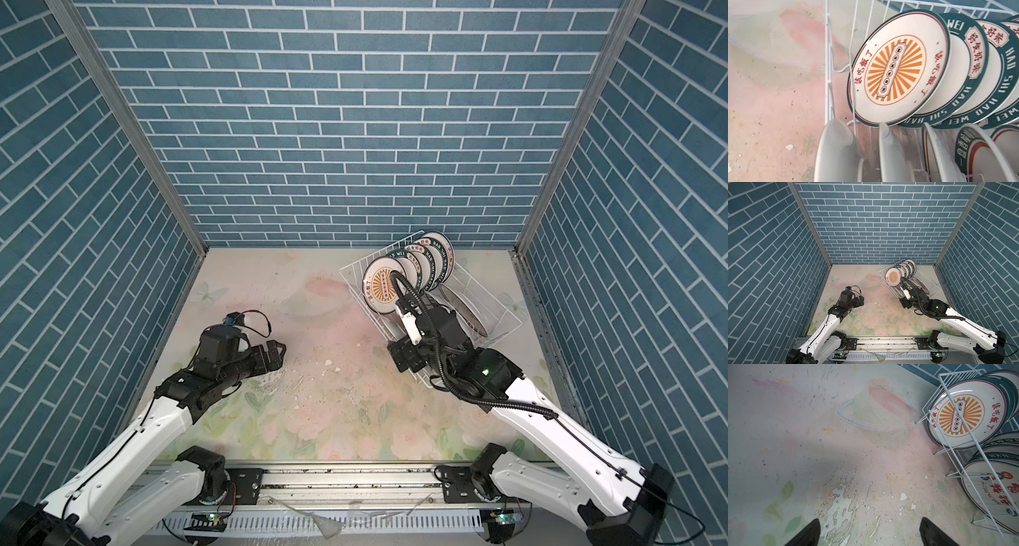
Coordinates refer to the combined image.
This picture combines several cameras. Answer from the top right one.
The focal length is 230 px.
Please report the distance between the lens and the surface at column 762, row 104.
approx. 36.6 centimeters
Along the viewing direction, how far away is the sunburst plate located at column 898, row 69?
approx. 37.1 centimeters
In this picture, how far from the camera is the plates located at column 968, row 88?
approx. 32.9 centimeters
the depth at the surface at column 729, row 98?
approx. 35.7 centimeters
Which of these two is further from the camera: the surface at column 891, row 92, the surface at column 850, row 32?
the surface at column 850, row 32
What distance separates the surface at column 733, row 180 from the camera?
approx. 28.8 centimeters
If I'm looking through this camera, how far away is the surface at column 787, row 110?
approx. 37.3 centimeters
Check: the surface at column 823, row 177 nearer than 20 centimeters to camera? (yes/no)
yes
